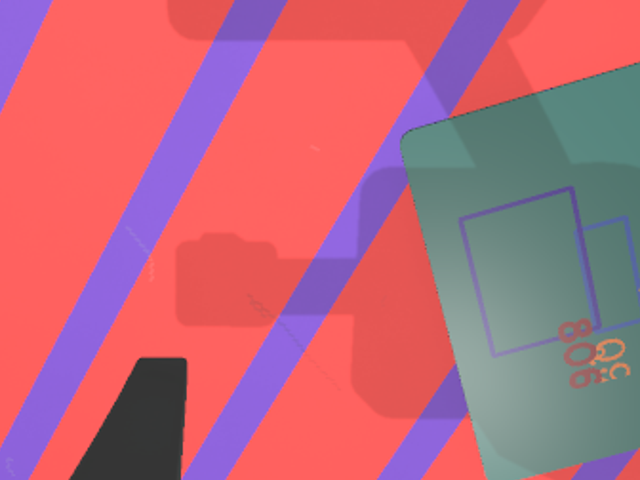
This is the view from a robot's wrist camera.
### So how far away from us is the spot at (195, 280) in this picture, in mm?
202 millimetres

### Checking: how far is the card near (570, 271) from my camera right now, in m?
0.209 metres

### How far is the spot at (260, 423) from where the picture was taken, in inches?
8.5 inches

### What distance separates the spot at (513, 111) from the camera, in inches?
7.6 inches

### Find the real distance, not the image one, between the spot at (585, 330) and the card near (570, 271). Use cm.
1.4 centimetres

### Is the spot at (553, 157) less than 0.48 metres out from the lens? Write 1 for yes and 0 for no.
1

